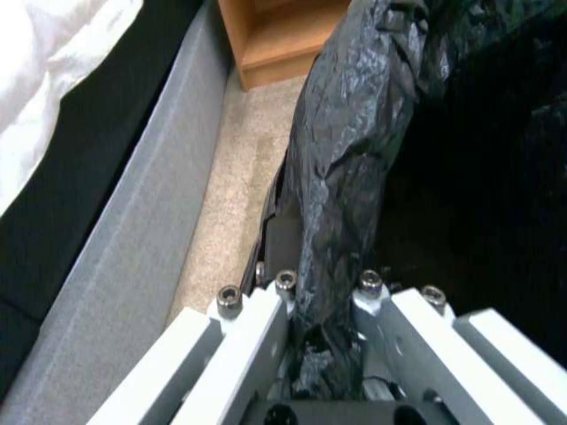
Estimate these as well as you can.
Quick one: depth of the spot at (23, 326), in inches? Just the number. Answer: 13.9
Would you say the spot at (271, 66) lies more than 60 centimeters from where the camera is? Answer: yes
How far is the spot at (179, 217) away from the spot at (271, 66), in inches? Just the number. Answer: 18.6
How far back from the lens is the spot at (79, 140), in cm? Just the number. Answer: 44.3
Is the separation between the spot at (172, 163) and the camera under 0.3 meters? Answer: no
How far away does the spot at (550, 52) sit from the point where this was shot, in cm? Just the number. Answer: 14.8
